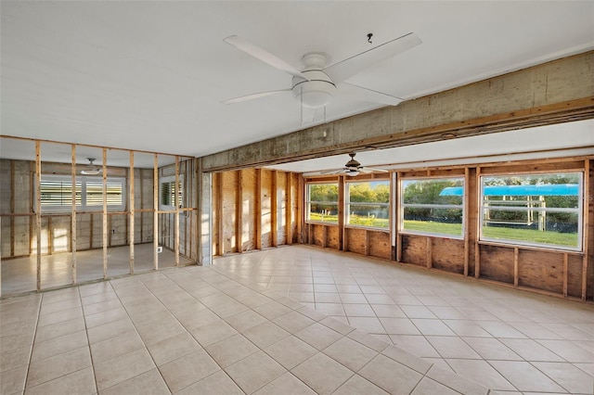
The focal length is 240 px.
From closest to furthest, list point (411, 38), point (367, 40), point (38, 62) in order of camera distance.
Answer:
point (411, 38)
point (367, 40)
point (38, 62)

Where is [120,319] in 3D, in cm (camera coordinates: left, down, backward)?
(253, 174, -340)

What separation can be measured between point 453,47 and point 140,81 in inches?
95.5

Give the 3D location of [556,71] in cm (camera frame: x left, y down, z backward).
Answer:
(-181, -88, -166)

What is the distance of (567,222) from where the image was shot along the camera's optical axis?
468 cm

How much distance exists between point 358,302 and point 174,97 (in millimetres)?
3993

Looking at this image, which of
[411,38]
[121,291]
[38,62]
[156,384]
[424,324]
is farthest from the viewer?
[121,291]

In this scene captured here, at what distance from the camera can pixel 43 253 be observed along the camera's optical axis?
6926 millimetres

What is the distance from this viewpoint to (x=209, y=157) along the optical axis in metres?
5.87

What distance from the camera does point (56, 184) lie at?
7.12 meters

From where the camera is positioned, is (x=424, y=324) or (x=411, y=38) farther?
(x=424, y=324)

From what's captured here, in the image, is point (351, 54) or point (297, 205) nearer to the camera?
point (351, 54)

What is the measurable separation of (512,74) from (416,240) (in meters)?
5.41

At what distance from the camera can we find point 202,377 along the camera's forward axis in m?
2.31

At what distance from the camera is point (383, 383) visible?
2268mm

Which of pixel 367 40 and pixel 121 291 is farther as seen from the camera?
pixel 121 291

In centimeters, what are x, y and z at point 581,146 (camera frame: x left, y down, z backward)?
(-478, -87, -400)

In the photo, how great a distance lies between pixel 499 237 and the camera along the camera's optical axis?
5352 millimetres

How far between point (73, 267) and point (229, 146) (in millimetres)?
3803

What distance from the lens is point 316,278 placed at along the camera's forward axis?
5.26 m

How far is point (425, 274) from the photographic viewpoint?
5.71 m

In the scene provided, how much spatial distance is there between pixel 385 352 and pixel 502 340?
63.7 inches

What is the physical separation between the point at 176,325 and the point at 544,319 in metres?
5.40
